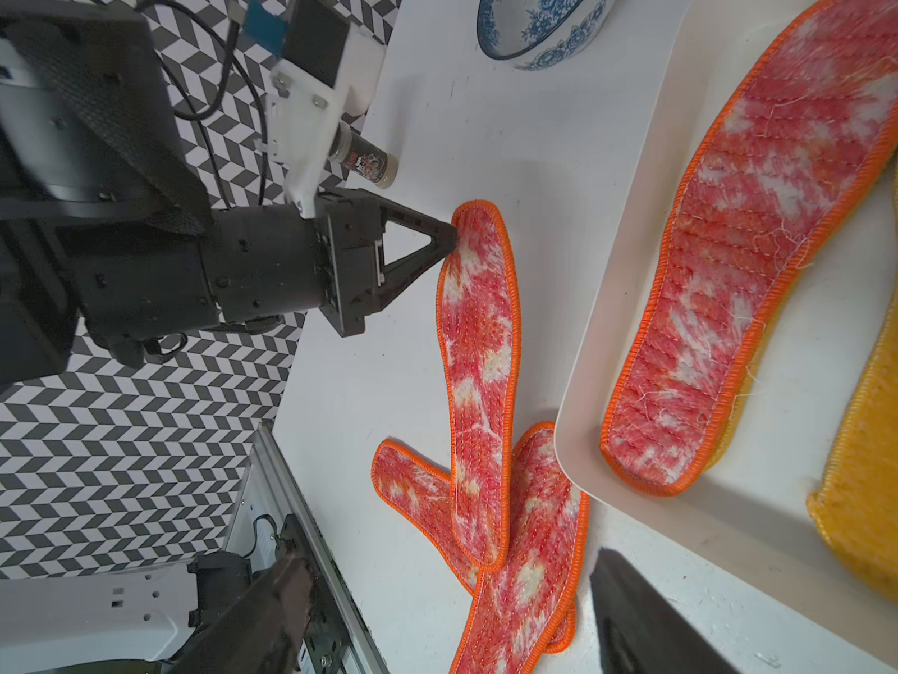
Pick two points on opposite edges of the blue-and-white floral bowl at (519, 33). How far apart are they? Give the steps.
Actual size ≈ 8.9 cm
Edges: (477, 35), (595, 35)
Size in pixels = 595 − 477 = 118 px
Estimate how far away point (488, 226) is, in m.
0.244
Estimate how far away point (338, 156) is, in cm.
41.8
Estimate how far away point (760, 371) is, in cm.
19.1
